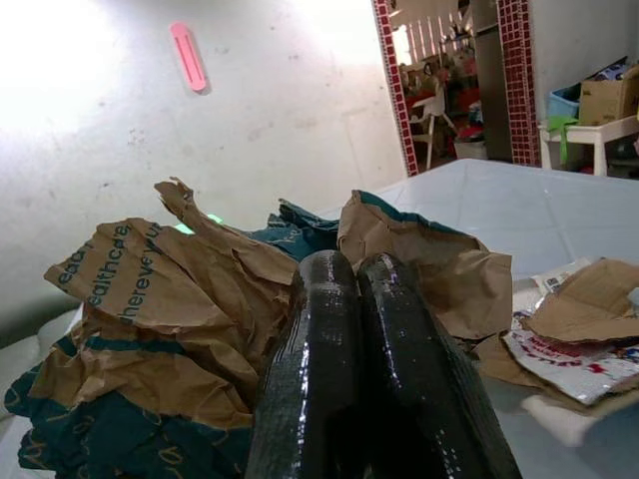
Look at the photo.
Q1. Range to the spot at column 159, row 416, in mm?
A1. 85 millimeters.

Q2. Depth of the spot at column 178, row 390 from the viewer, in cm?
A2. 8.5 centimeters.

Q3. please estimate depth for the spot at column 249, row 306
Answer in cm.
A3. 11.0 centimeters.

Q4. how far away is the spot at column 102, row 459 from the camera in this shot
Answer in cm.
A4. 8.7 centimeters.

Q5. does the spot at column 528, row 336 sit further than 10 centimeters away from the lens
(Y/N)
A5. Y.

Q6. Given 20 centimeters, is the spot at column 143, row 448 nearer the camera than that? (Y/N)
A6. Y.

